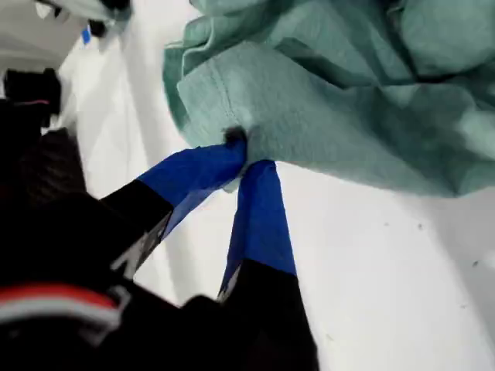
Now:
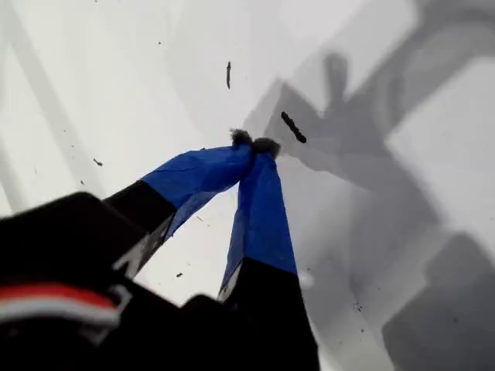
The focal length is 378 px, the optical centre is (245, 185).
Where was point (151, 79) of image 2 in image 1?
[435, 330]
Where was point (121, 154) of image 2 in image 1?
[358, 347]
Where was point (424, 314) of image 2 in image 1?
out of view
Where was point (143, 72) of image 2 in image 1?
[427, 319]
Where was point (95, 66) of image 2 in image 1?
[362, 277]
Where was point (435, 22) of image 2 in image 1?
out of view
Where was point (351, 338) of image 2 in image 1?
out of view
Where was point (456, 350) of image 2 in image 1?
out of view
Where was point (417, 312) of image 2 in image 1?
out of view
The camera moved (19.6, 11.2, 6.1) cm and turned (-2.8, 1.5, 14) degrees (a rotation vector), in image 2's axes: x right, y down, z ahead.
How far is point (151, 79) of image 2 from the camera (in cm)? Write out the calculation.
Match in image 1: (435, 330)
Lens distortion: small
Corrected for the turn = (435, 330) rotated by (2.8, -1.5, -14) degrees = (447, 260)
Parallax in x = 447 - 151 = 296 px
Pixels from centre = 447 - 245 = 202 px
Depth = (focal length × move right - pixels from centre × move ahead) / parallax = (378 × 19.6 - 202 × 6.1) / 296 = (7408.8 - 1232.2) / 296 = 6176.6 / 296 = 20.9 cm
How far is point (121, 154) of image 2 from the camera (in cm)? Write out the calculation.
Match in image 1: (358, 347)
Lens distortion: small
Corrected for the turn = (358, 347) rotated by (2.8, -1.5, -14) degrees = (378, 295)
Parallax in x = 378 - 121 = 257 px
Pixels from centre = 378 - 245 = 133 px
Depth = (focal length × move right - pixels from centre × move ahead) / parallax = (378 × 19.6 - 133 × 6.1) / 257 = (7408.8 - 811.3) / 257 = 6597.5 / 257 = 25.7 cm
